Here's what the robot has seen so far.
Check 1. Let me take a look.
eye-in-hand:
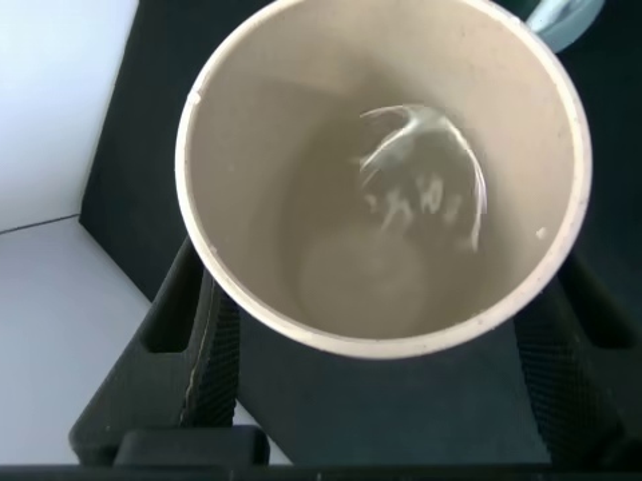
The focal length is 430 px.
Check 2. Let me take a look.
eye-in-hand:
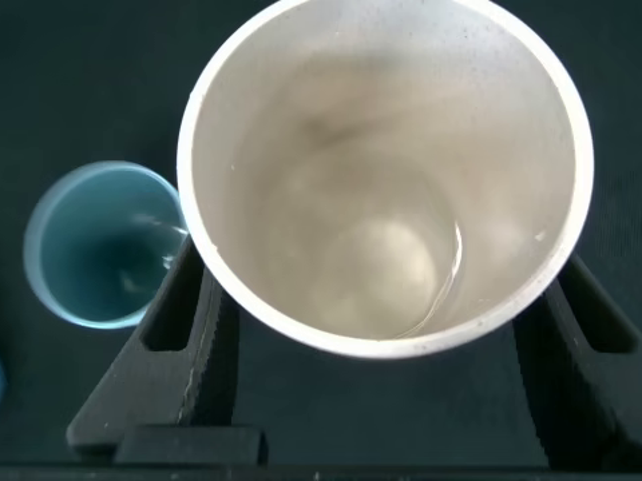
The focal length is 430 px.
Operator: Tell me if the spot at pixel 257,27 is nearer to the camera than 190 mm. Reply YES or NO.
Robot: YES
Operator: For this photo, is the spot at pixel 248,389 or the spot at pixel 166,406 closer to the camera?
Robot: The spot at pixel 166,406
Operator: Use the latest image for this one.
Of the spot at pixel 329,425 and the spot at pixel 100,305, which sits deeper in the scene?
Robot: The spot at pixel 329,425
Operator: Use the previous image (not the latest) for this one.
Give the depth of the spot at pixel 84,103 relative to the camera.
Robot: Around 424 mm
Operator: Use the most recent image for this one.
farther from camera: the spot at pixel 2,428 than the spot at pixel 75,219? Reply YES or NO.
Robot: YES
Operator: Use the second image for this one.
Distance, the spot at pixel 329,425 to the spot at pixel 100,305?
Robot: Around 145 mm
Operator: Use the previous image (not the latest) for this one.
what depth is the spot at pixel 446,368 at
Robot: Around 315 mm
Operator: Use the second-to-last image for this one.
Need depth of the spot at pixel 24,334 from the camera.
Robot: Around 414 mm
